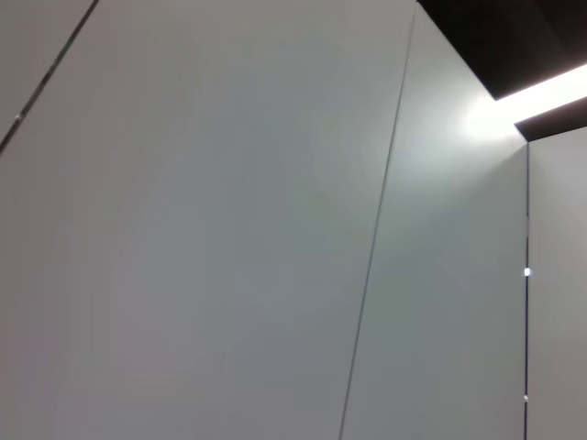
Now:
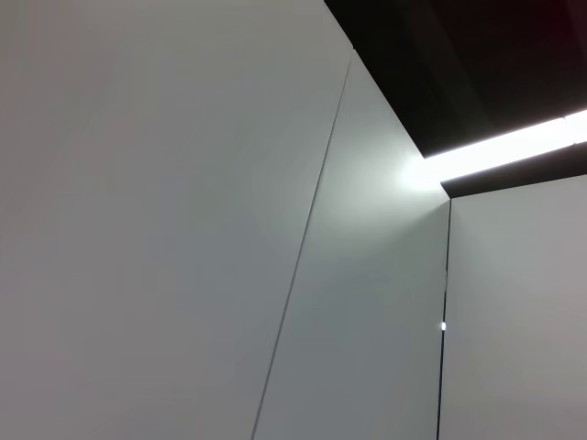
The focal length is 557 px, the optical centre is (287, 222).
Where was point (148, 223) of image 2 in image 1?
[238, 195]
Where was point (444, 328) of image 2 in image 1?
[528, 274]
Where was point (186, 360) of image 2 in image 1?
[283, 317]
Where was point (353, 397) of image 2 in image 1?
[439, 344]
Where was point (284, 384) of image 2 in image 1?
[373, 335]
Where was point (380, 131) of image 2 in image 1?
[448, 79]
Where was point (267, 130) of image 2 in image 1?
[338, 95]
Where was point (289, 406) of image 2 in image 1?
[379, 355]
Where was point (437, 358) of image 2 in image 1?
[521, 304]
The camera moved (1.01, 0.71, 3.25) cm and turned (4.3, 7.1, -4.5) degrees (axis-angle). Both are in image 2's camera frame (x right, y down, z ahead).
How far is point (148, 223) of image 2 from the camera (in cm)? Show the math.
Same point in image 1: (238, 195)
Lens distortion: small
With the camera's turn undone = (238, 195) rotated by (-4.3, -7.1, 4.5) degrees = (168, 230)
Shift in x = 168 - 148 = 20 px
Pixels from centre = 168 - 287 = -119 px
Depth = (focal length * move right - pixels from centre * move ahead) / shift = (557 * 1.01 - (-119) * 3.25) / 20 = (562.57 - (-386.75)) / 20 = 949.32 / 20 = 47.5 cm
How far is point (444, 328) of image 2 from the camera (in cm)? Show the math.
Same point in image 1: (528, 274)
Lens distortion: small
With the camera's turn undone = (528, 274) rotated by (-4.3, -7.1, 4.5) degrees = (446, 329)
Shift in x = 446 - 444 = 2 px, too small to triangulate
Depth ≈ 103.2 cm
